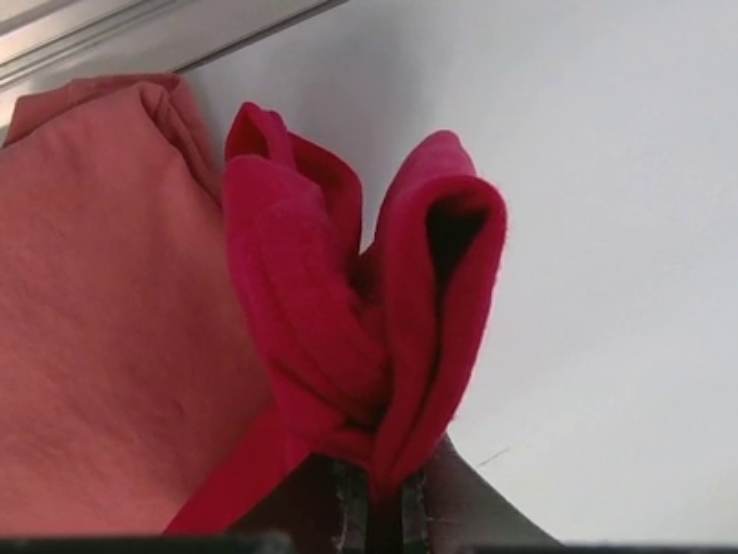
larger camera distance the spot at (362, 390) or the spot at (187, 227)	spot at (187, 227)
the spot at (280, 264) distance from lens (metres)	0.11
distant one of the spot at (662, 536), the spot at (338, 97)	spot at (662, 536)
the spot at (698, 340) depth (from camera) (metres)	0.41
